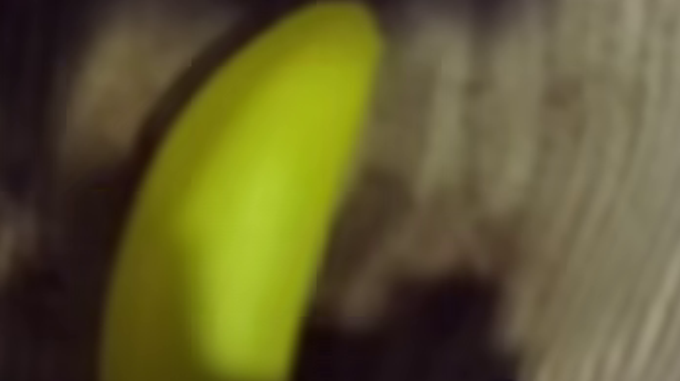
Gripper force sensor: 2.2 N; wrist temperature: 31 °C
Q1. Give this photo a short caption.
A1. Blurry close-up of a curved yellow-green shape

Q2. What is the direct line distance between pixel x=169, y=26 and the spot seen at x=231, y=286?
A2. ~1.8 in

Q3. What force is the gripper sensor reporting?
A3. 2.2 N

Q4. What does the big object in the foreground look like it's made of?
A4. Possibly smooth plastic or rubber

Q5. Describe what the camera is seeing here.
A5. A smooth, curved yellow-green object with a rounded tip rises from the bottom of the view, left of center. Behind it is a very blurry background of dark patches and pale brown areas, with streaky beige lines on the right.

